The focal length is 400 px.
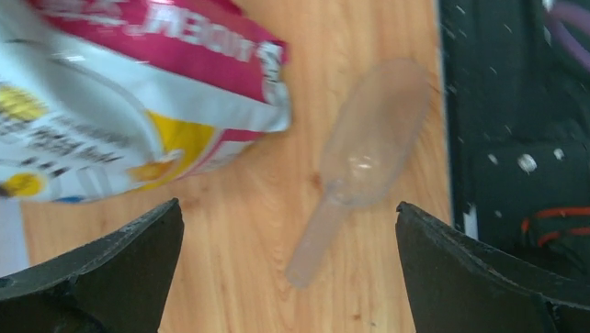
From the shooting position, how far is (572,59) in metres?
0.256

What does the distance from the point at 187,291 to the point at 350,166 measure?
272 mm

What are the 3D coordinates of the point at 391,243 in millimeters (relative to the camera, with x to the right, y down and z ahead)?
(82, 66, 342)

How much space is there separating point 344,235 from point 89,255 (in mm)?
291

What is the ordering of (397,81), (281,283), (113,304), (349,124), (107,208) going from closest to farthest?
(113,304)
(397,81)
(349,124)
(281,283)
(107,208)

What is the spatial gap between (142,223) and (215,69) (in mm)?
192

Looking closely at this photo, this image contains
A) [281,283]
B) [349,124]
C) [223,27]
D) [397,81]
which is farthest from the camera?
[281,283]

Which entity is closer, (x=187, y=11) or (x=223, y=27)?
(x=187, y=11)

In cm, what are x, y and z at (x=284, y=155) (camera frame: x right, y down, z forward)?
(-1.0, -1.1, 38.4)

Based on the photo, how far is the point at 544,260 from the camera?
21.1cm

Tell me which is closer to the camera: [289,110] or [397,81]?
[397,81]

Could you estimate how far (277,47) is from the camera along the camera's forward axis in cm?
35.9

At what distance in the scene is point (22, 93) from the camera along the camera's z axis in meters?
0.208

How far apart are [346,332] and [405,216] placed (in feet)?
0.907

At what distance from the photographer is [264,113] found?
1.097 feet

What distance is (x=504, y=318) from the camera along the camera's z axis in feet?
0.250

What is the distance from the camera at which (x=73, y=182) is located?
0.283 meters

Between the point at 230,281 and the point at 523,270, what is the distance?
393 mm

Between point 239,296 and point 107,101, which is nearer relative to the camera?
point 107,101

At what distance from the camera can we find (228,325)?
457 mm

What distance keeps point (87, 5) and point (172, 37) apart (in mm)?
52

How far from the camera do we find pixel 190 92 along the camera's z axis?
0.900 feet

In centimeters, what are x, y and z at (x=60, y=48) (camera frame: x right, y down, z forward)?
(-13.1, -6.6, 21.9)
